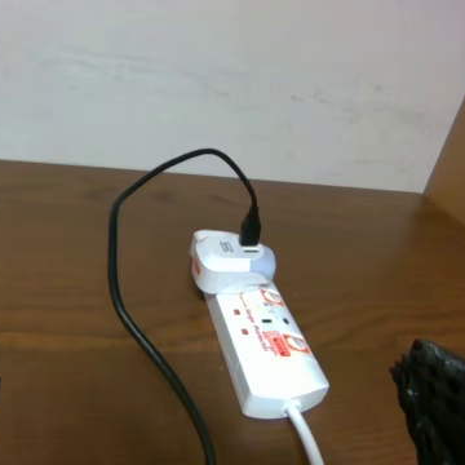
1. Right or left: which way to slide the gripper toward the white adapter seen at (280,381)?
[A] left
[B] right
B
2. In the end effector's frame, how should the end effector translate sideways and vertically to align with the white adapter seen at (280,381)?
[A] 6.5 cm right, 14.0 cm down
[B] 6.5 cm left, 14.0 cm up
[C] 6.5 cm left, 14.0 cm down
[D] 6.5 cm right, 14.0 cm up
A
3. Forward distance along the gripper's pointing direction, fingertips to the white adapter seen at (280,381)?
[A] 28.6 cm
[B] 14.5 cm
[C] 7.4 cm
B
